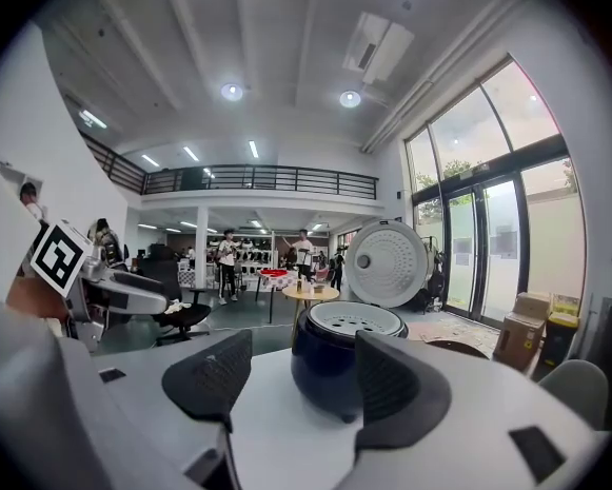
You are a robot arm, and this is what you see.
How far away from the viewer does the point at <202, 255> sit? Reply in plain English.
=> I'd estimate 13.3 ft.
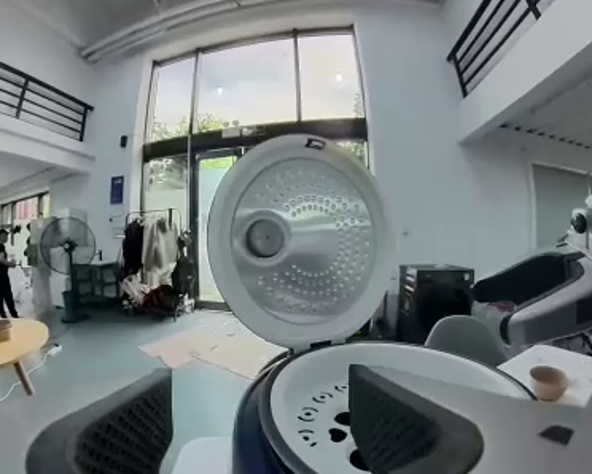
How far away from the viewer does the point at <377, 326> sit? Reply in plain English.
=> I'd estimate 9.4 ft.
